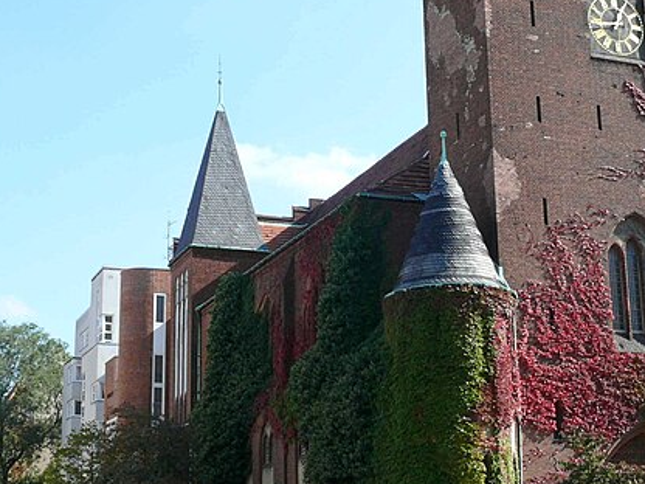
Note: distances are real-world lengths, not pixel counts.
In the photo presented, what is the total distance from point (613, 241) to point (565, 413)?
242 inches

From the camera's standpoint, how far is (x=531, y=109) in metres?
39.9

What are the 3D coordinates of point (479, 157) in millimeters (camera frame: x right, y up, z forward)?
(4946, 2653, 39750)

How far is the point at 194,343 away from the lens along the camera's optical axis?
57988 mm

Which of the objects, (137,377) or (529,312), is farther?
(137,377)

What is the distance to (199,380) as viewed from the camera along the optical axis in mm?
56970

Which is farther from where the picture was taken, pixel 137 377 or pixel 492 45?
pixel 137 377

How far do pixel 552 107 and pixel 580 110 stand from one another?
105cm

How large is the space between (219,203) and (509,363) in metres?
27.5

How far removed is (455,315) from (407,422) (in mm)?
3246

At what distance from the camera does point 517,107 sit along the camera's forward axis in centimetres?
3975

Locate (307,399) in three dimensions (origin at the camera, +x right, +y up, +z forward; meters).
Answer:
(-0.48, -5.23, 42.74)

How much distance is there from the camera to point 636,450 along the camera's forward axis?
126 ft

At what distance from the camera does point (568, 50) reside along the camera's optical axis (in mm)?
41143

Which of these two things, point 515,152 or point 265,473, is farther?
point 265,473

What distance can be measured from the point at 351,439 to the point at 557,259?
831 centimetres

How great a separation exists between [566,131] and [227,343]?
742 inches

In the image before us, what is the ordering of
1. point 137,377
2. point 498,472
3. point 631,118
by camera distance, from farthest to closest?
point 137,377 → point 631,118 → point 498,472

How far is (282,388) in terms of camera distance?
156ft

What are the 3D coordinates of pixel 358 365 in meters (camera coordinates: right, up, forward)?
(1.13, -3.80, 39.54)

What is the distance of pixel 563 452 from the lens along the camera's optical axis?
36.7m

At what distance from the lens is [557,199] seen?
39221 mm

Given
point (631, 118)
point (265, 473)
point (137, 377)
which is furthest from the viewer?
point (137, 377)
